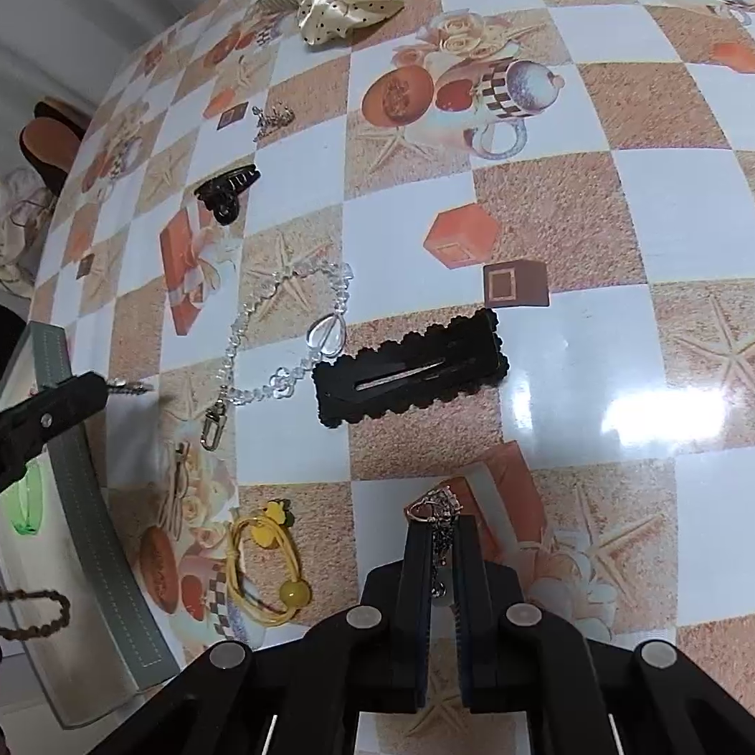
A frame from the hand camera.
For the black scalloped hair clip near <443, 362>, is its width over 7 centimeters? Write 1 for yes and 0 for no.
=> 0
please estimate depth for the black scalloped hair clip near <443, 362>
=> I'd estimate 165 millimeters.
